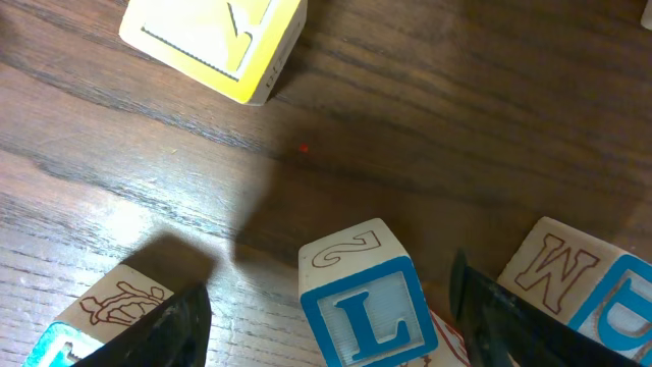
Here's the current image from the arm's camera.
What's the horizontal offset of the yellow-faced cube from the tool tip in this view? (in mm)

20 mm to the left

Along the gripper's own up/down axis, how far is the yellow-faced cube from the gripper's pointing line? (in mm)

69 mm up

